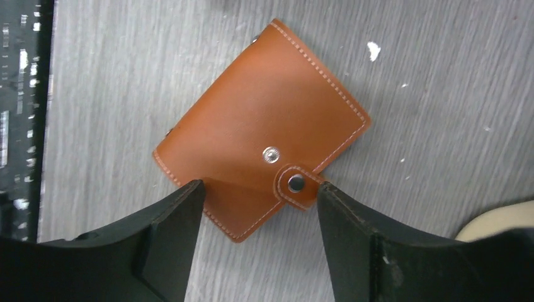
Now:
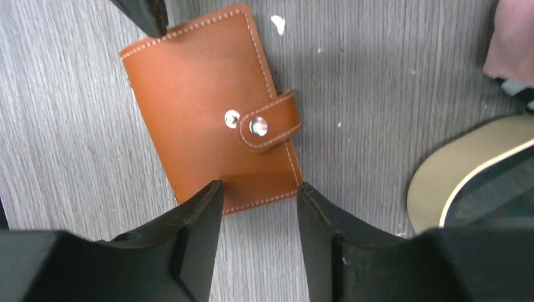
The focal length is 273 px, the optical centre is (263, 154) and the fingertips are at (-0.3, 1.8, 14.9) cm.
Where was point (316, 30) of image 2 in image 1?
[407, 65]
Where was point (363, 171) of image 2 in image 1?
[412, 212]
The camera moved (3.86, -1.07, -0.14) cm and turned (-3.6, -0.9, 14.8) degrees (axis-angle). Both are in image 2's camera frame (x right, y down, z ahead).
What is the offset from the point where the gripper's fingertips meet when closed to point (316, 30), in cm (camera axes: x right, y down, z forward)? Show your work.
Match in image 1: (407, 65)
Lens distortion: small
With the camera's turn undone = (407, 65) rotated by (3.6, 0.9, -14.8) degrees = (386, 9)
Shift in x = 386 − 316 = 70 px
Pixels from centre = 386 − 263 = 123 px
Depth = (focal length × move right − pixels from centre × move ahead) ÷ shift = (273 × 3.86 − 123 × (-0.14)) ÷ 70 = (1053.78 − (-17.22)) ÷ 70 = 1071 ÷ 70 = 15.3 cm
Right of the camera = (x − centre x) × depth ÷ focal length = (316 − 263) × 15.3 ÷ 273 = 3.0 cm
Down from the camera = (y − centre y) × depth ÷ focal length = (30 − 154) × 15.3 ÷ 273 = -6.9 cm
From the fingertips = (right, down, depth) − fingertips = (3.0, -6.9, 15.3) − (-0.3, 1.8, 14.9) = (3.3, -8.7, 0.4) cm
Between the fingers? no
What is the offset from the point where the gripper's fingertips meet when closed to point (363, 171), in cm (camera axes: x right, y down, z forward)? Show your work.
Match in image 1: (412, 212)
Lens distortion: small
With the camera's turn undone = (412, 212) rotated by (3.6, 0.9, -14.8) degrees = (424, 155)
Shift in x = 424 − 363 = 61 px
Pixels from centre = 424 − 263 = 161 px
Depth = (focal length × move right − pixels from centre × move ahead) ÷ shift = (273 × 3.86 − 161 × (-0.14)) ÷ 61 = (1053.78 − (-22.54)) ÷ 61 = 1076.32 ÷ 61 = 17.6 cm
Right of the camera = (x − centre x) × depth ÷ focal length = (363 − 263) × 17.6 ÷ 273 = 6.4 cm
Down from the camera = (y − centre y) × depth ÷ focal length = (171 − 154) × 17.6 ÷ 273 = 1.1 cm
From the fingertips = (right, down, depth) − fingertips = (6.4, 1.1, 17.6) − (-0.3, 1.8, 14.9) = (6.7, -0.7, 2.7) cm
Between the fingers? no
